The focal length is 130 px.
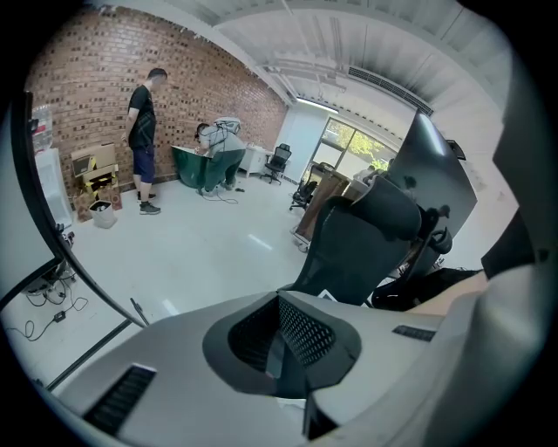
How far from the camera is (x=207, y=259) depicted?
1.14 m

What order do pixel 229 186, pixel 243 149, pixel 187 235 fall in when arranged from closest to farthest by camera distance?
pixel 187 235
pixel 243 149
pixel 229 186

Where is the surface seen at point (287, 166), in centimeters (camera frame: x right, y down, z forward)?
(25.5, -186.1, 425.6)

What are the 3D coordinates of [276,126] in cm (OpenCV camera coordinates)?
(-9.2, -302.0, 365.1)

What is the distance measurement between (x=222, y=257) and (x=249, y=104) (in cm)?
317.1

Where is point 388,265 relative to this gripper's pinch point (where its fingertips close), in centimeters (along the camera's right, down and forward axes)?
(44.1, 13.1, 32.9)

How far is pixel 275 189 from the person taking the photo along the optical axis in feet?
11.16

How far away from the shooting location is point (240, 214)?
192.0 centimetres

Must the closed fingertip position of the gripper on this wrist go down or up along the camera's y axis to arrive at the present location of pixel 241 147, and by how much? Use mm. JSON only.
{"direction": "up", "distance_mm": 1124}

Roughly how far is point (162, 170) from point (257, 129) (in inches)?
99.61

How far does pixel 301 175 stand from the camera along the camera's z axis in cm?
417.8

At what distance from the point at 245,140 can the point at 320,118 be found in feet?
7.70

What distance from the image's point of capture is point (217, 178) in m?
1.87

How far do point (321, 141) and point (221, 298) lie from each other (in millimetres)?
4350

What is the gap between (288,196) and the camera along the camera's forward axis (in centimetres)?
333.6

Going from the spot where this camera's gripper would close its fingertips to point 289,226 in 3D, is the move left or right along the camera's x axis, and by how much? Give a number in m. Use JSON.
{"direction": "right", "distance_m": 0.164}

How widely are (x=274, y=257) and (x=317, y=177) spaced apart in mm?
1680

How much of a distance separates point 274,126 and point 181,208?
359.5cm

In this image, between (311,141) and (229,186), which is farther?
(311,141)

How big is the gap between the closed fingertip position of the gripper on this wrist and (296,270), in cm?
148.8

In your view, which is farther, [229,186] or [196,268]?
[229,186]

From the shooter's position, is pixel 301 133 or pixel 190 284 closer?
pixel 190 284

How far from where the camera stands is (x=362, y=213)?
39.0 centimetres

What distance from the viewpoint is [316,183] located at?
240.1 cm

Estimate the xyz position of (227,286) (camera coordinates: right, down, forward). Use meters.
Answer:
(-0.451, 0.563, 1.020)

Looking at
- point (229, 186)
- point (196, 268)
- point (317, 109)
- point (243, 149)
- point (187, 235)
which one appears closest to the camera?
point (196, 268)

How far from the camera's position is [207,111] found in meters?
1.70
